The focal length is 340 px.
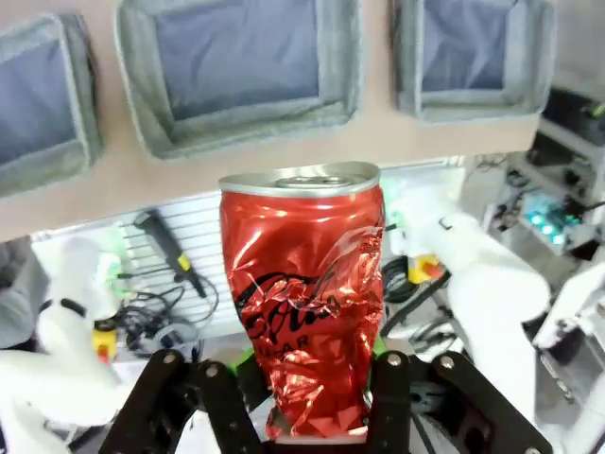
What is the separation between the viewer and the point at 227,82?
16.92 inches

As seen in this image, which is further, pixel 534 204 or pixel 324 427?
pixel 534 204

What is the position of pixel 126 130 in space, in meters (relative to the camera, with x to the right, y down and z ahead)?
(-0.258, -0.148, 0.434)

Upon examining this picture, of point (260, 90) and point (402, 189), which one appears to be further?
point (402, 189)

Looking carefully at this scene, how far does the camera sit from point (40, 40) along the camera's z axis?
1.001 ft

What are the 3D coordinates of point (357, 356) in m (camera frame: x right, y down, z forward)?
(0.017, 0.041, 0.108)

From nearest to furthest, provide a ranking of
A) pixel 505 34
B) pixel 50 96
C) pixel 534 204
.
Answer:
1. pixel 50 96
2. pixel 505 34
3. pixel 534 204

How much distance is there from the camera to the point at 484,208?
78.54 inches

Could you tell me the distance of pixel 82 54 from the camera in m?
0.325

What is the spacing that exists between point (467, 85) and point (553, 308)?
1.541 meters

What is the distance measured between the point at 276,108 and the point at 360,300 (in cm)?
41.7

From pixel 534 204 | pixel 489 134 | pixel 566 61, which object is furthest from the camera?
pixel 534 204

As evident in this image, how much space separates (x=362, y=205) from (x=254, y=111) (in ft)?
1.337

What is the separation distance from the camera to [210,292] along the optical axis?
83.6cm

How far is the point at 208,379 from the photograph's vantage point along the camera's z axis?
0.099 m

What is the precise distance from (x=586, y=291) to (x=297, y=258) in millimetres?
2176

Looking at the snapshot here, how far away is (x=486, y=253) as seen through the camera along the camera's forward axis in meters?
0.583

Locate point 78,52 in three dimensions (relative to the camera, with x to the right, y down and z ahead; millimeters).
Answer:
(-280, -224, 315)

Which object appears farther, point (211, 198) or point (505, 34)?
point (211, 198)

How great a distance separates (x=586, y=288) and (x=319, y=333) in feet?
6.976

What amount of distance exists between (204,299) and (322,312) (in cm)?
80.0

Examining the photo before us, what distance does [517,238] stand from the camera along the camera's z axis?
2249mm

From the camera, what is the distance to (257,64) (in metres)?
0.426
